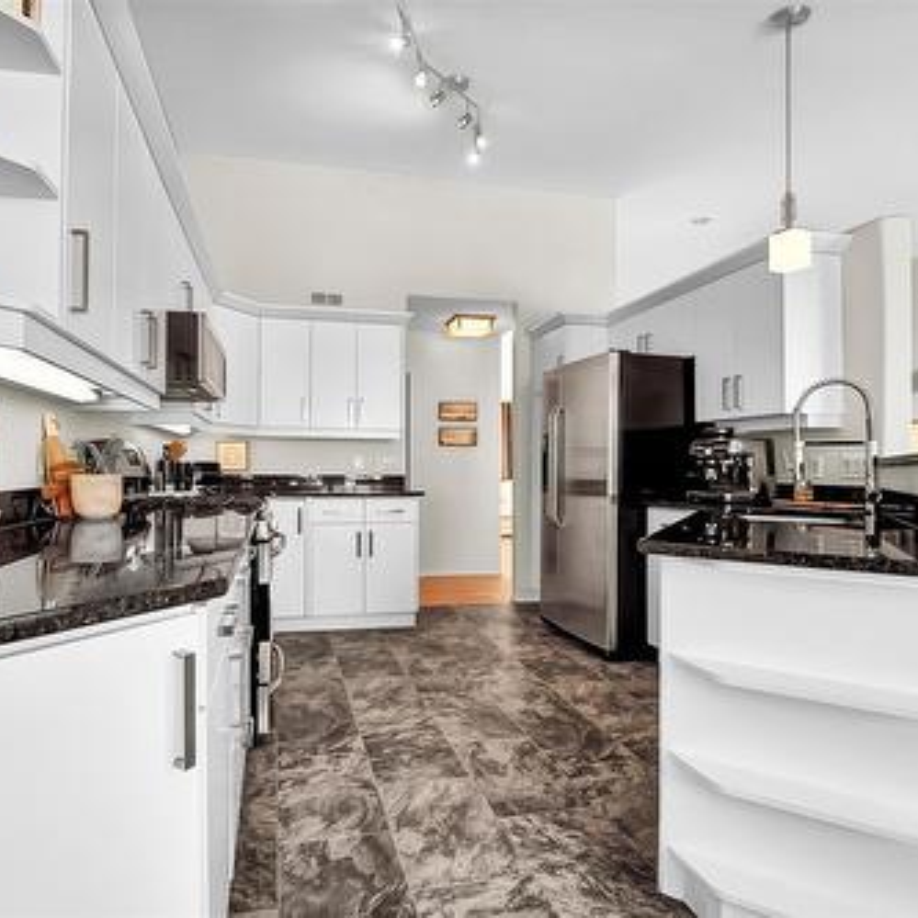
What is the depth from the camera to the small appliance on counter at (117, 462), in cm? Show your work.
Edge pixels: (74, 444), (151, 486)
Actual size across the line of sight ≈ 39.4 cm
Size in the image = sqrt((151 - 74)^2 + (486 - 444)^2) = 88 px
Focal length ≈ 650 px
Distance = focal length * actual size / size in the image = 650 * 39.4 / 88 = 291.0 cm
